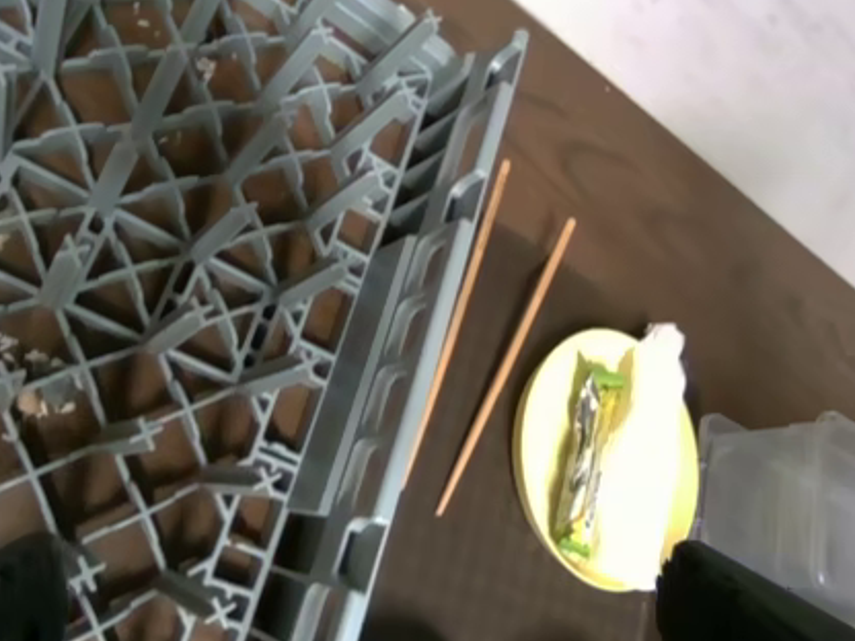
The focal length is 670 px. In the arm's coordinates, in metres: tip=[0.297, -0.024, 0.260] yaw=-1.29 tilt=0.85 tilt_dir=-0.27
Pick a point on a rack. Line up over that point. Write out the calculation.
Rack: at (114, 274)
Going straight down, the gripper lands at: (74, 514)
Offset right in the image ~ 0.003 m
Offset up in the image ~ 0.116 m
Image right, in the arm's axes = (cos(yaw), sin(yaw)) = (cos(-1.29), sin(-1.29)) = (0.277, -0.961)
Image up, in the arm's axes = (-sin(yaw), cos(yaw)) = (0.961, 0.277)
Move = offset right * image right + offset up * image up = 0.003 * (0.277, -0.961) + 0.116 * (0.961, 0.277) = (0.112, 0.029) m
Goal = tip + move = (0.297, -0.024) + (0.112, 0.029) = (0.409, 0.005) m
Distance to move = sqrt(0.112**2 + 0.029**2) = 0.116 m
Lined up before the move (within 0.02 m)? 0.116 >= 0.02, so no
